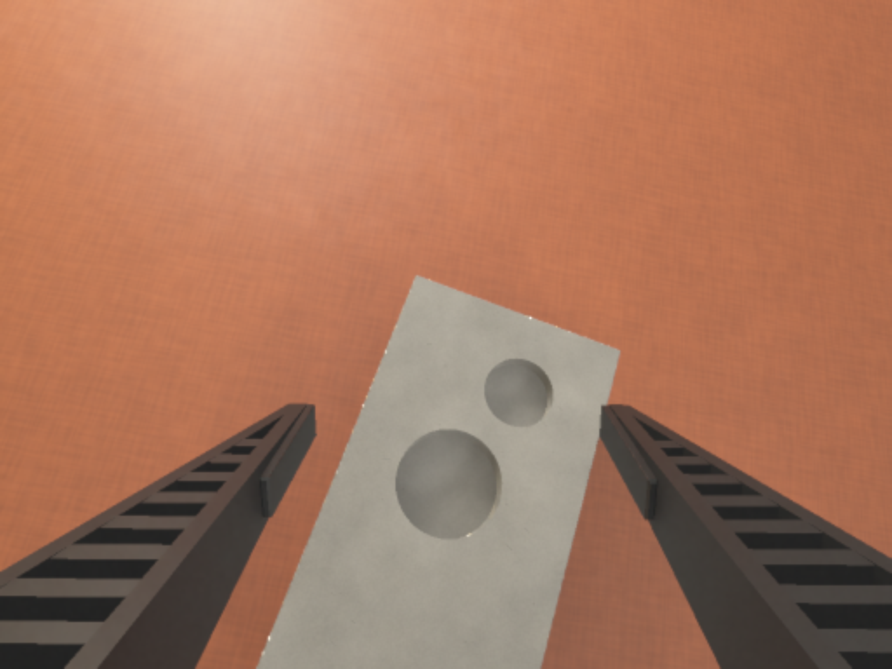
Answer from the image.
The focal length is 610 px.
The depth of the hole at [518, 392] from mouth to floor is 0.009 m.
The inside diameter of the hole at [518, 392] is 0.029 m.
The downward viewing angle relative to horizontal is 69°.
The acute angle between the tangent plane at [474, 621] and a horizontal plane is 0°.
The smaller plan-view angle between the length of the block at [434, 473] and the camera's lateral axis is 71°.
